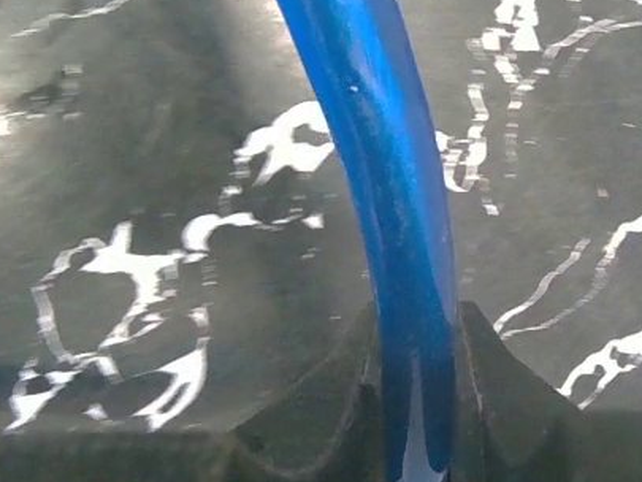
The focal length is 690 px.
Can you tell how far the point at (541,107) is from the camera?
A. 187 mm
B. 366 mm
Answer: A.
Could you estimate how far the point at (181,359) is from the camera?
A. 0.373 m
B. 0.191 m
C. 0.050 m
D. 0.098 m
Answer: B.
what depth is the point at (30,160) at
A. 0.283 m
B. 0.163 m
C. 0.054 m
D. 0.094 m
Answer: B.
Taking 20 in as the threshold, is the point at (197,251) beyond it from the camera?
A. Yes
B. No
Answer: B.
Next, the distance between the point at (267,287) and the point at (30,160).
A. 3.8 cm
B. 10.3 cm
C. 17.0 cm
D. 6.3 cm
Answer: D.
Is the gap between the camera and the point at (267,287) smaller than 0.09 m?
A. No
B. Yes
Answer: A.
